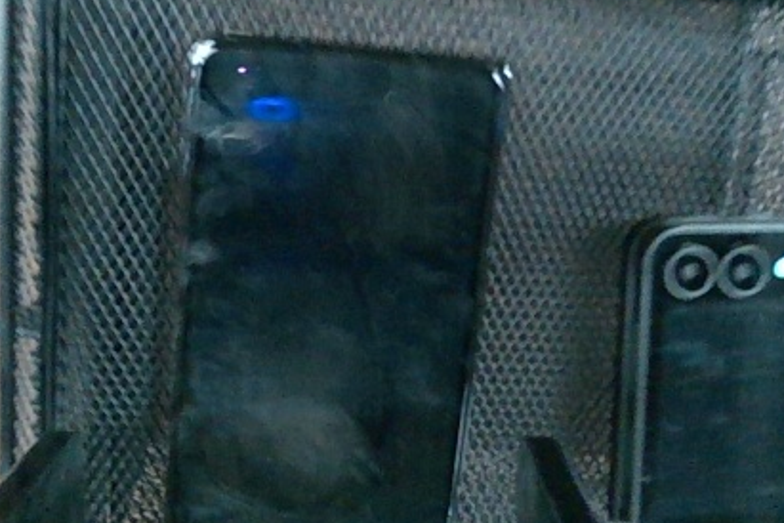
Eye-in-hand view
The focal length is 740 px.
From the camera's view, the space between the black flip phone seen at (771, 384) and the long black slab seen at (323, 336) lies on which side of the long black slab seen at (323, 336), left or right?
right
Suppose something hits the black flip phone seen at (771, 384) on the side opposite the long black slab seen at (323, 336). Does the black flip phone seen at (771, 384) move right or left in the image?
left
